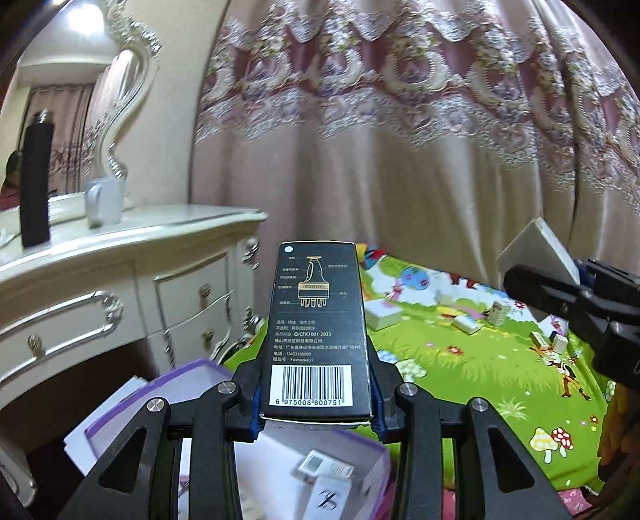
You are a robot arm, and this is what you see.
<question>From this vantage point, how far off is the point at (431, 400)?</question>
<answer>7.0 centimeters</answer>
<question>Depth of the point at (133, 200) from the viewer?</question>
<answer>63.5 centimeters</answer>
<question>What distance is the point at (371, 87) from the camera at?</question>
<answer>61.7 centimeters</answer>
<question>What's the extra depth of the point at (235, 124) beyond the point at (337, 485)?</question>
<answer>46.1 centimeters</answer>
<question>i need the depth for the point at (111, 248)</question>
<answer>26.4 centimeters</answer>
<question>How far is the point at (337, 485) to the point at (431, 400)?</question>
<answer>26.0 centimeters</answer>
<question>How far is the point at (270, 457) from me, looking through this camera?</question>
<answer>30.0 centimeters</answer>
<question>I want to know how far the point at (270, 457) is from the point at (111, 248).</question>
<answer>39.3 centimeters</answer>
